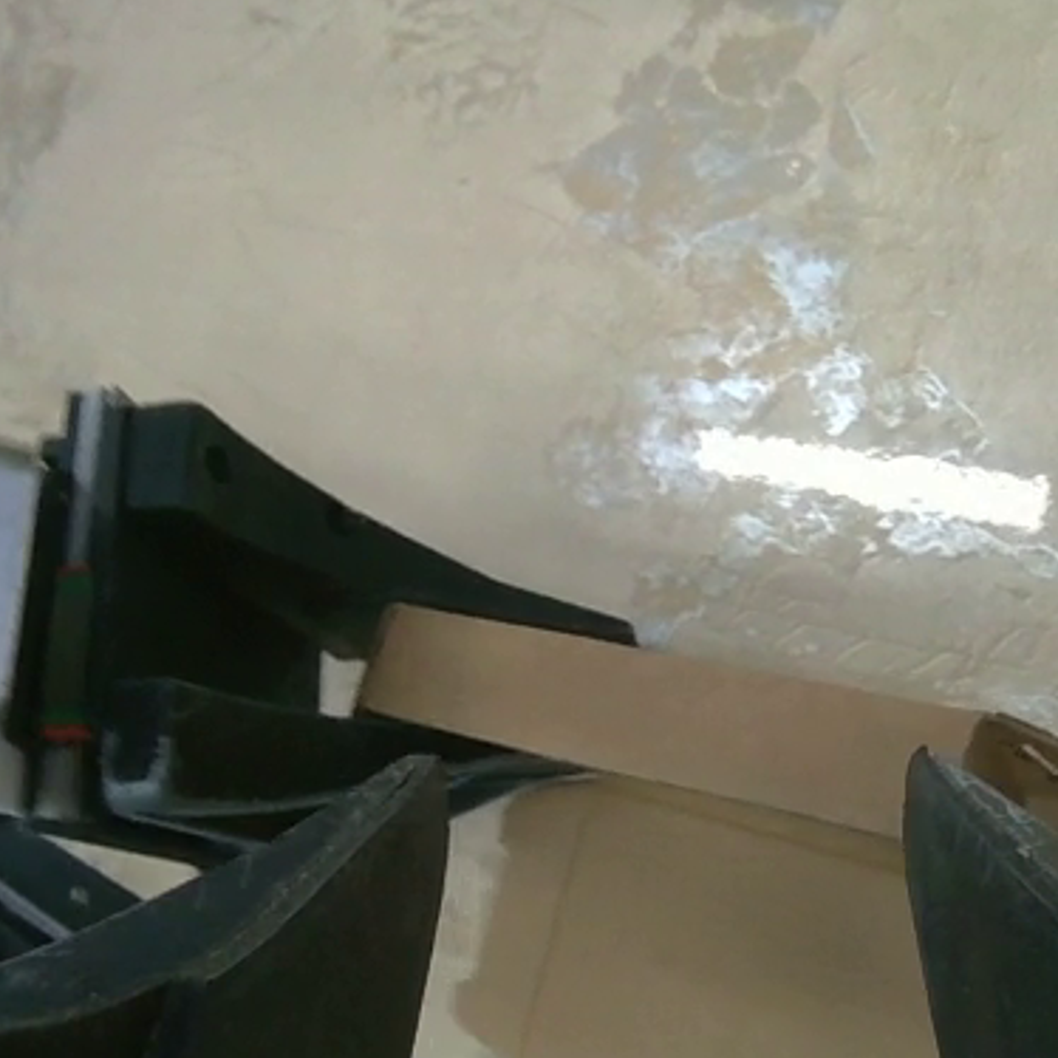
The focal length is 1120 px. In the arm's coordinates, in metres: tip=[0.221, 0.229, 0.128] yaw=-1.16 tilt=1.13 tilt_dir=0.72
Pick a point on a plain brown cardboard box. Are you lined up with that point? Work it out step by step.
Plain brown cardboard box: pixel (697, 988)
Going straight down, the gripper lands at: (785, 787)
Offset right in the picture ≈ -0.064 m
Offset up in the picture ≈ -0.044 m
Picture right, in the arm's axes = (cos(yaw), sin(yaw)) = (cos(-1.16), sin(-1.16)) = (0.399, -0.917)
Picture up, in the arm's axes = (-sin(yaw), cos(yaw)) = (0.917, 0.399)
Move = offset right · picture right + offset up · picture up = -0.064 · (0.399, -0.917) + (-0.044) · (0.917, 0.399) = (-0.066, 0.041) m
New position = tip + move = (0.221, 0.229) + (-0.066, 0.041) = (0.155, 0.270) m
Distance to move = √((-0.066)² + 0.041²) = 0.078 m
Lined up (within 0.02 m)? 0.078 ≥ 0.02, so no
